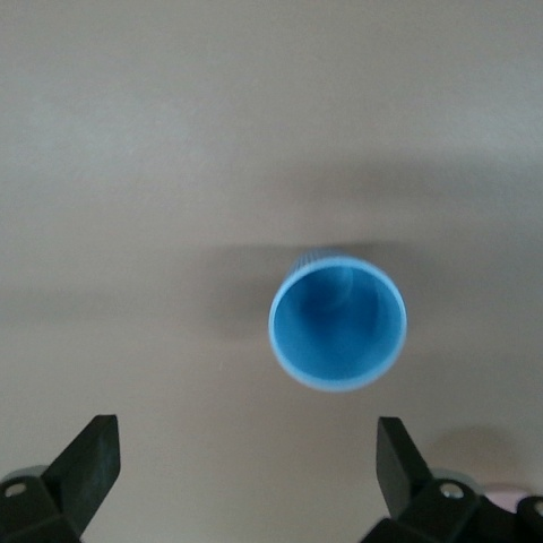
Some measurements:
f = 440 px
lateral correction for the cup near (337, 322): right
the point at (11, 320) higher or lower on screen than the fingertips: higher
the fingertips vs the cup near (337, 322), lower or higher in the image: lower
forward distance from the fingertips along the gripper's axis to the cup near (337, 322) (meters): 0.199
